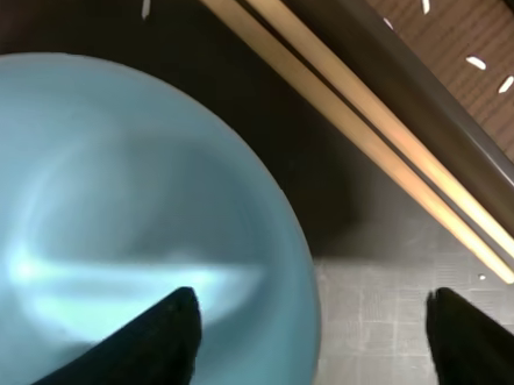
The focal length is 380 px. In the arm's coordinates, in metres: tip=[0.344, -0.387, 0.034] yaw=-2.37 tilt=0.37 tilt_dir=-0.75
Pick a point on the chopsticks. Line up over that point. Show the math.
Chopsticks: pixel (365, 129)
Where the gripper would land: (308, 265)
Gap right in the picture ≈ 0.018 m
Gap up in the picture ≈ 0.046 m
Picture right, in the arm's axes = (cos(yaw), sin(yaw)) = (cos(-2.37), sin(-2.37)) = (-0.717, -0.697)
Picture up, in the arm's axes = (-sin(yaw), cos(yaw)) = (0.697, -0.717)
Move = gap right × picture right + gap up × picture up = 0.018 × (-0.717, -0.697) + 0.046 × (0.697, -0.717) = (0.019, -0.046) m
Goal = tip + move = (0.344, -0.387) + (0.019, -0.046) = (0.363, -0.433) m
Distance to move = √(0.019² + (-0.046)²) = 0.050 m
Lined up before the move (within 0.02 m)? 0.050 ≥ 0.02, so no
